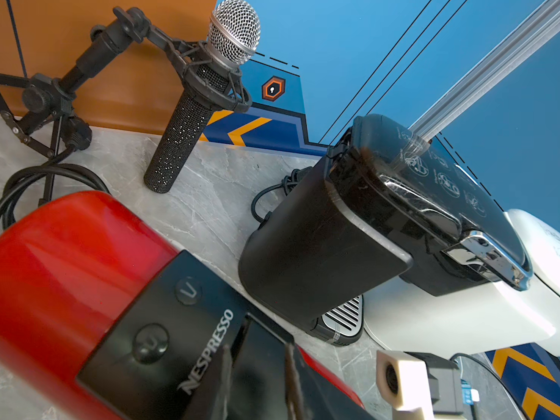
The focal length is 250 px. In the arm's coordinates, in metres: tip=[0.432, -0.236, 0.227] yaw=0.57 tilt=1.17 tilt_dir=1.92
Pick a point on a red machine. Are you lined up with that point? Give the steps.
Red machine: pixel (103, 314)
Where the gripper would land if lowered vertically: (159, 397)
Gap right in the picture ≈ -0.054 m
Gap up in the picture ≈ 0.010 m
Picture right, in the arm's axes = (cos(yaw), sin(yaw)) = (cos(0.57), sin(0.57)) = (0.842, 0.540)
Picture up, in the arm's axes = (-sin(yaw), cos(yaw)) = (-0.540, 0.842)
Move = gap right · picture right + gap up · picture up = -0.054 · (0.842, 0.540) + 0.010 · (-0.540, 0.842) = (-0.051, -0.021) m
Goal = tip + move = (0.432, -0.236) + (-0.051, -0.021) = (0.381, -0.257) m
Length of the move = √((-0.051)² + (-0.021)²) = 0.055 m
Lined up (within 0.02 m)? 0.055 ≥ 0.02, so no
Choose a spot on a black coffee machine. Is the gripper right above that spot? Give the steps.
Black coffee machine: pixel (381, 215)
Where the gripper would land if lowered vertically: (159, 397)
Gap right in the picture ≈ 0.117 m
Gap up in the picture ≈ 0.107 m
Picture right, in the arm's axes = (cos(yaw), sin(yaw)) = (cos(0.57), sin(0.57)) = (0.842, 0.540)
Picture up, in the arm's axes = (-sin(yaw), cos(yaw)) = (-0.540, 0.842)
Move = gap right · picture right + gap up · picture up = 0.117 · (0.842, 0.540) + 0.107 · (-0.540, 0.842) = (0.041, 0.153) m
Goal = tip + move = (0.432, -0.236) + (0.041, 0.153) = (0.473, -0.083) m
Length of the move = √(0.041² + 0.153²) = 0.158 m
Lined up (within 0.02 m)? 0.158 ≥ 0.02, so no
